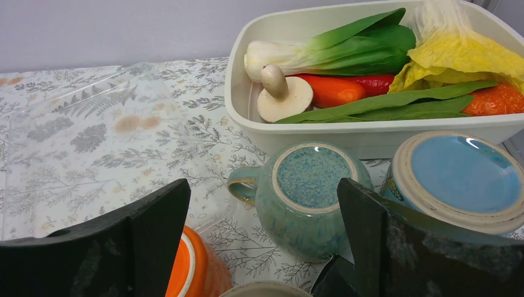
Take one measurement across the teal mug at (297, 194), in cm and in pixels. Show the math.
Physical span ≈ 9.7 cm
Endpoints: (281, 247), (314, 142)
Apparent span = √((314 - 281)² + (247 - 142)²) = 110 px
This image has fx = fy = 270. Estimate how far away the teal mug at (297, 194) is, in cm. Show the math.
Depth = focal length × physical span / apparent span = 270 × 9.7 / 110 = 23.8 cm
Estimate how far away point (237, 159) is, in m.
0.357
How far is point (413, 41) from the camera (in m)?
0.349
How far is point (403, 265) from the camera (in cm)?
8.0
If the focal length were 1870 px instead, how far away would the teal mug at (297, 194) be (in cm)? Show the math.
Depth = focal length × physical span / apparent span = 1870 × 9.7 / 110 = 164.9 cm
